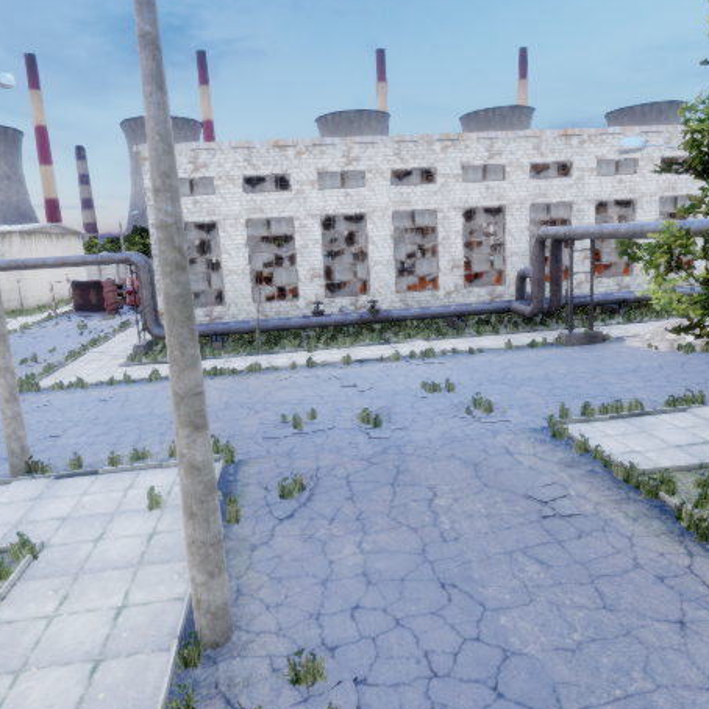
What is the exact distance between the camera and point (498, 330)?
2673 cm

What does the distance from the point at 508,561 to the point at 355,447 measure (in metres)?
5.46

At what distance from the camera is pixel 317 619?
760 cm

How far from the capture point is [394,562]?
8.77m

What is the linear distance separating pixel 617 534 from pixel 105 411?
1562 cm

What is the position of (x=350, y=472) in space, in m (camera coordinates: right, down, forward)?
(-0.11, 2.73, 12.05)

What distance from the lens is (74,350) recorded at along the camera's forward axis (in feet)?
85.2

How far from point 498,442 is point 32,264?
23396 millimetres

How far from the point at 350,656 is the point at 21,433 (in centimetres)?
1022

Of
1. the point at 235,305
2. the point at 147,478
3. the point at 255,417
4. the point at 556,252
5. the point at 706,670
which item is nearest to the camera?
the point at 706,670

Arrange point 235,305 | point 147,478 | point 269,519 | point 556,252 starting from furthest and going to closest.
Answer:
point 235,305, point 556,252, point 147,478, point 269,519

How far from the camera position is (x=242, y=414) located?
16313mm

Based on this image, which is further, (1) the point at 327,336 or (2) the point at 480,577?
(1) the point at 327,336

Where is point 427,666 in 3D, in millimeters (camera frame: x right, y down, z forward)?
(916, 3955, 6753)

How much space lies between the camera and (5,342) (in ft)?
39.3

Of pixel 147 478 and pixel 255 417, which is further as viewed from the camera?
pixel 255 417

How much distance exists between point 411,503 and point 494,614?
3.21m

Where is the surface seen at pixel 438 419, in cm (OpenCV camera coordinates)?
(246, 186, 1510)

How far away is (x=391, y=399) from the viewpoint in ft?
56.1

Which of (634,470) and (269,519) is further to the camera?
(634,470)

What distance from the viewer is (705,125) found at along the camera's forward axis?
27.1ft

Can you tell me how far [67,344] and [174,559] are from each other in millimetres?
26014

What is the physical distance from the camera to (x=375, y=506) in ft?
34.5
